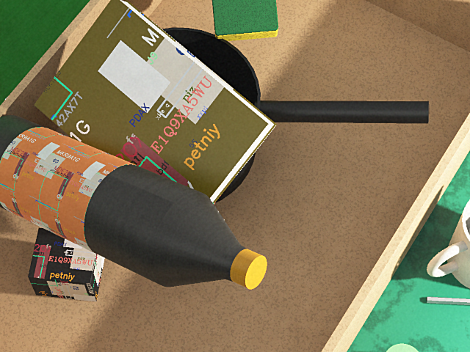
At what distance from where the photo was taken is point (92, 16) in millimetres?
1127

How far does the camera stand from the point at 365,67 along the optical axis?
48.26 inches

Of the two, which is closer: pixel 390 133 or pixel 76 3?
pixel 390 133

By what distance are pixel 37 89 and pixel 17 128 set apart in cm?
8.3

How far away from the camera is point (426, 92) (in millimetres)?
1210

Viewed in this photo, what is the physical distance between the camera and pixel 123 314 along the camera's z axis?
1.09m

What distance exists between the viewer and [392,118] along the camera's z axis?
1.06 m

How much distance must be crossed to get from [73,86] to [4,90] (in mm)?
839

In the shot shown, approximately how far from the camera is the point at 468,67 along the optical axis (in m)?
1.23

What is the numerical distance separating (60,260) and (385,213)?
340mm

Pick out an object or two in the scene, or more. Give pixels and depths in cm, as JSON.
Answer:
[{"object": "bottle", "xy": [119, 210], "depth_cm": 93.3}, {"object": "mug", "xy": [457, 251], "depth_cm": 104.6}]

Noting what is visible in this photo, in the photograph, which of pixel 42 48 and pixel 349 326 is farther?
pixel 42 48

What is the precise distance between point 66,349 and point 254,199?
24.9cm

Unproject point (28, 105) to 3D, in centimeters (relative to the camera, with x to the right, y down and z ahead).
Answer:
(-20.9, -7.1, 110.0)

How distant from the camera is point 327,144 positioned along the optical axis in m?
1.18

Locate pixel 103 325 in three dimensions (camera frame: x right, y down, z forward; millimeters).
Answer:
(-130, 149, 1085)

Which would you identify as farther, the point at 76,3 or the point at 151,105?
the point at 76,3

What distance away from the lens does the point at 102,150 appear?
3.394ft
